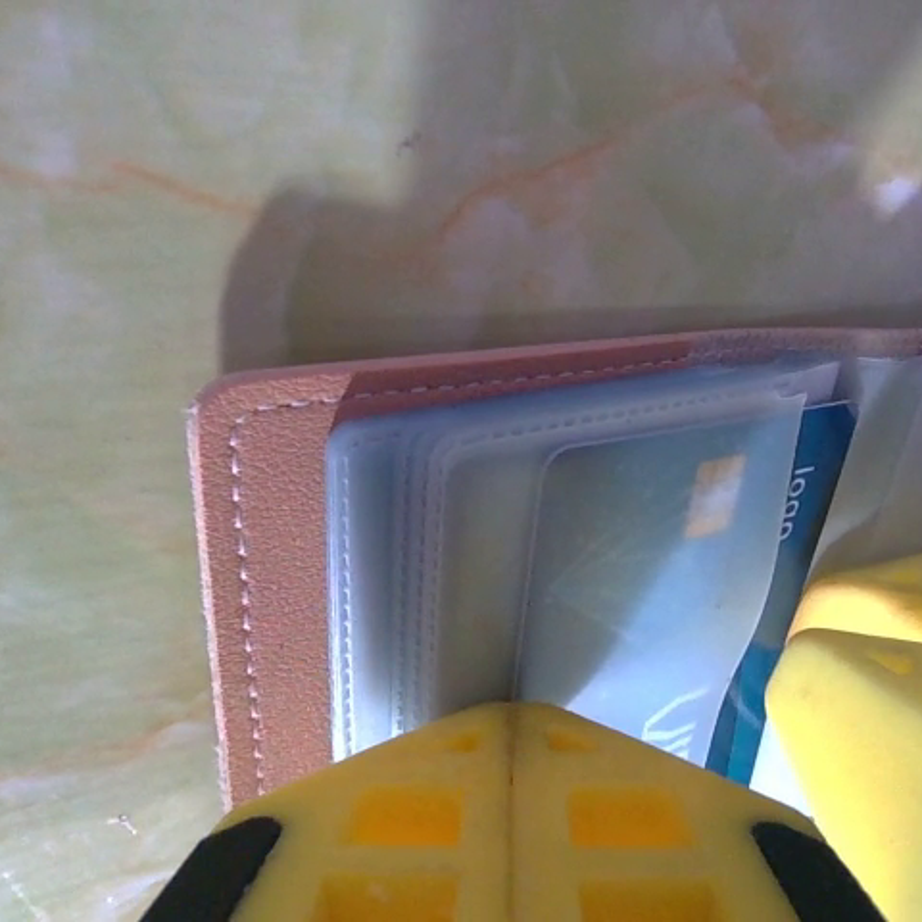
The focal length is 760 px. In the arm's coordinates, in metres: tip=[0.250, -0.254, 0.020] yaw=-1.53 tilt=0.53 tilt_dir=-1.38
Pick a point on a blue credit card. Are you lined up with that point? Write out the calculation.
Blue credit card: pixel (824, 433)
Going straight down, the gripper lands at: (511, 696)
Error right in the picture: about 0.047 m
Error up in the picture: about 0.028 m
Picture right, in the arm's axes = (cos(yaw), sin(yaw)) = (cos(-1.53), sin(-1.53)) = (0.041, -0.999)
Picture up, in the arm's axes = (-sin(yaw), cos(yaw)) = (0.999, 0.041)
Move = error right * picture right + error up * picture up = 0.047 * (0.041, -0.999) + 0.028 * (0.999, 0.041) = (0.030, -0.046) m
New position = tip + move = (0.250, -0.254) + (0.030, -0.046) = (0.280, -0.300) m
Distance to move = sqrt(0.030^2 + (-0.046)^2) = 0.055 m
Lined up (within 0.02 m)? 0.055 >= 0.02, so no
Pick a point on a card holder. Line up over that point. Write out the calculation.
Card holder: pixel (262, 423)
Going straight down, the gripper lands at: (511, 696)
Error right in the picture: about -0.025 m
Error up in the picture: about 0.041 m
Picture right, in the arm's axes = (cos(yaw), sin(yaw)) = (cos(-1.53), sin(-1.53)) = (0.041, -0.999)
Picture up, in the arm's axes = (-sin(yaw), cos(yaw)) = (0.999, 0.041)
Move = error right * picture right + error up * picture up = -0.025 * (0.041, -0.999) + 0.041 * (0.999, 0.041) = (0.040, 0.027) m
New position = tip + move = (0.250, -0.254) + (0.040, 0.027) = (0.290, -0.227) m
Distance to move = sqrt(0.040^2 + 0.027^2) = 0.048 m
Already lined up (within 0.02 m)? 0.048 >= 0.02, so no
